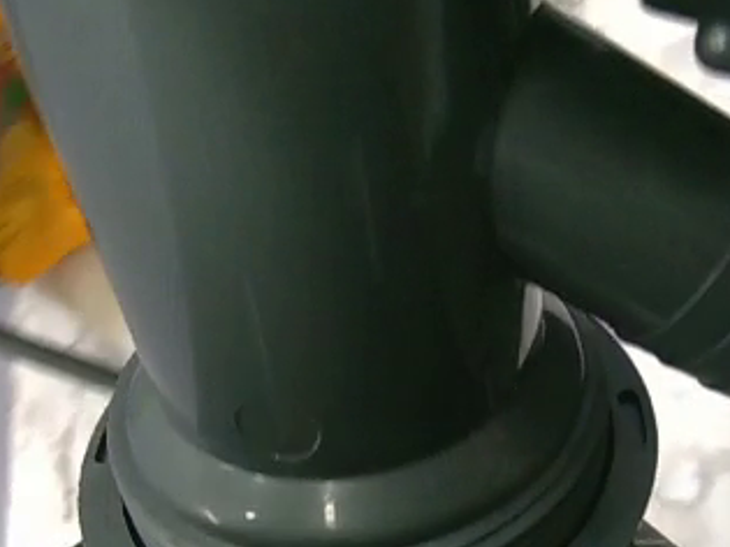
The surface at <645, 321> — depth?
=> ~7.7cm.
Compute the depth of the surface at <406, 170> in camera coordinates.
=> ~7.0cm.
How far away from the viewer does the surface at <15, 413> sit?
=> ~74.4cm.
